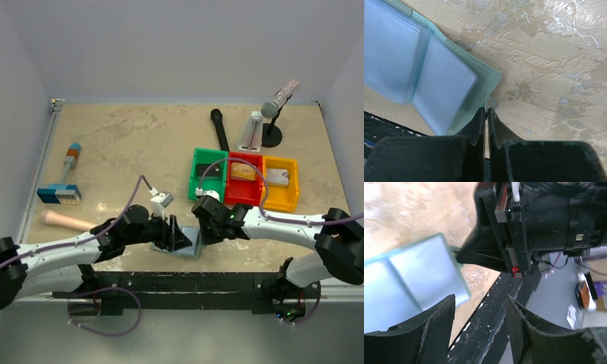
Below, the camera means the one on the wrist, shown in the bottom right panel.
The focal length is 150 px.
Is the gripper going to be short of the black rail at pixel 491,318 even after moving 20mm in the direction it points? yes
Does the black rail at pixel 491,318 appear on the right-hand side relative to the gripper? yes
